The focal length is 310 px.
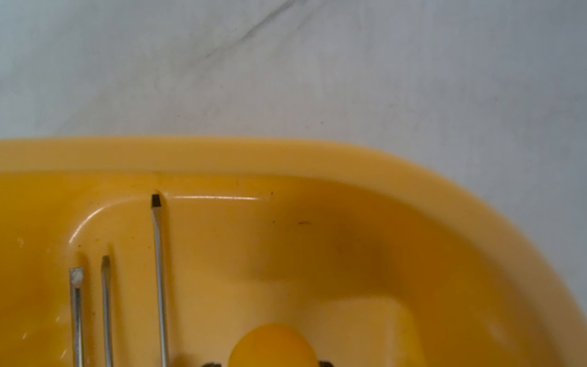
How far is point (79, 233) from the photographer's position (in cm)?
11.9

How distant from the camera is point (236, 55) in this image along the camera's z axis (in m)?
0.113

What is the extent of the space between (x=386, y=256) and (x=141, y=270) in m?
0.094

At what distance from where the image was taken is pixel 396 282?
0.109m

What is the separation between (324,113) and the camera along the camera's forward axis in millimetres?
112

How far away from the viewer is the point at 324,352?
0.377 ft

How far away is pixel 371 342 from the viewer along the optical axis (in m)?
0.113

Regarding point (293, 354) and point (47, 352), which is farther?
point (47, 352)

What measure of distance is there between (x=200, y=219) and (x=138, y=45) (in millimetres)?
65

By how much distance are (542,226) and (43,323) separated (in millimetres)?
183

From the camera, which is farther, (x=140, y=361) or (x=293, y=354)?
(x=140, y=361)

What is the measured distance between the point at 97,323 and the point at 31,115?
0.085 meters

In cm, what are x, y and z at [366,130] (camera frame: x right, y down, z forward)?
(2.4, -1.7, 11.2)

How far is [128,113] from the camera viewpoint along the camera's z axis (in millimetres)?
118

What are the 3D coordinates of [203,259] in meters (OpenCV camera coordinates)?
(-0.035, 0.027, 0.116)

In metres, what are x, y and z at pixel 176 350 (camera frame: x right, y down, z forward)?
(-0.048, 0.064, 0.121)

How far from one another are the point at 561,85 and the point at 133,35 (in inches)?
5.72

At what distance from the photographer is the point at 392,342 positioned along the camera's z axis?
112 millimetres

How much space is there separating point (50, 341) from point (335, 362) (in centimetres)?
11.3

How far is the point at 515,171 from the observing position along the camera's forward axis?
0.358 feet
